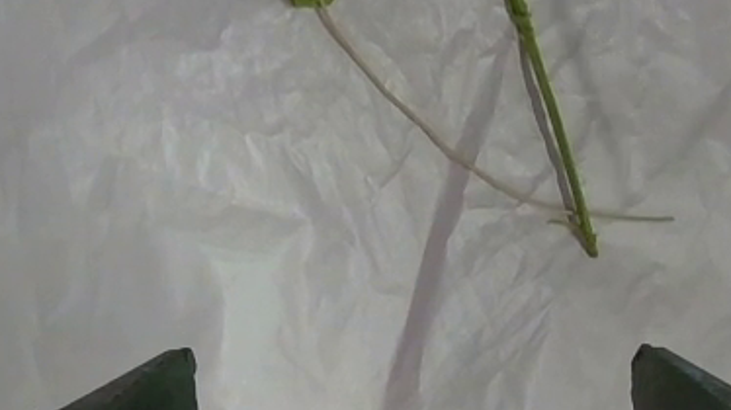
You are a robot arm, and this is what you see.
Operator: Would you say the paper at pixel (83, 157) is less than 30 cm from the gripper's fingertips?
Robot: yes
